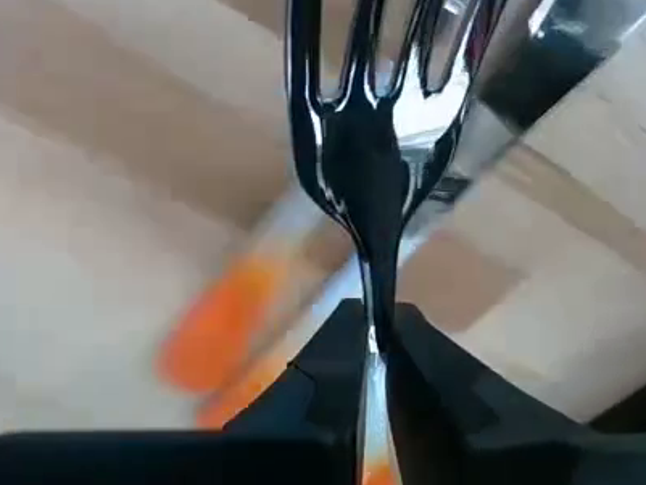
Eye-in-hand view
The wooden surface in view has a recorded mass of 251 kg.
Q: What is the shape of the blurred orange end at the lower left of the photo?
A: It is elongated with a rounded tip.
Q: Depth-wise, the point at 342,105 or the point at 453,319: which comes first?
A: the point at 342,105
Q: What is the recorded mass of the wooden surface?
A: The recorded mass of the wooden surface is 251 kg.
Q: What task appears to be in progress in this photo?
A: A gripper appears to be picking up or moving a piece of cutlery above a wooden surface.
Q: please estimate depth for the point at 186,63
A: ~3.9 inches
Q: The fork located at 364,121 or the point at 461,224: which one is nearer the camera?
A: the fork located at 364,121
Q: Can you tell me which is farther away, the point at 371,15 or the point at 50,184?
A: the point at 50,184
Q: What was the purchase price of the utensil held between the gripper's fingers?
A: The photo cannot tell.
